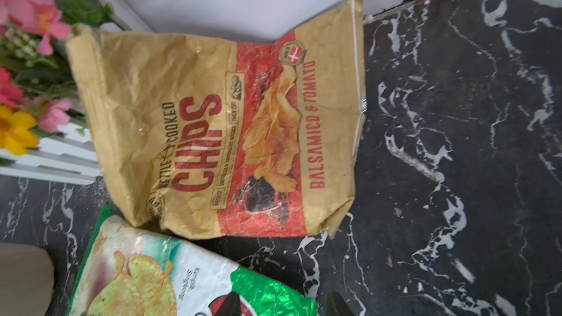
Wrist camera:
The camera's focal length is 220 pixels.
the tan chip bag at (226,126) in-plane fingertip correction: left by 7.1 centimeters; up by 2.1 centimeters
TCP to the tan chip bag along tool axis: 19.6 centimeters
